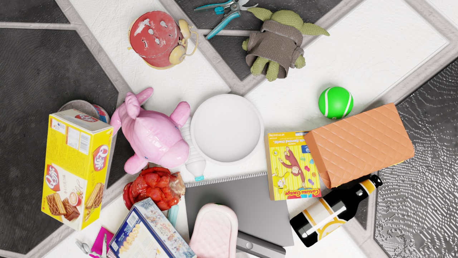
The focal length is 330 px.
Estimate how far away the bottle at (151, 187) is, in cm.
67.5
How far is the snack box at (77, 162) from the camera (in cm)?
67.9
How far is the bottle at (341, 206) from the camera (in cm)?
60.9
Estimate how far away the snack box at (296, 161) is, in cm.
63.7
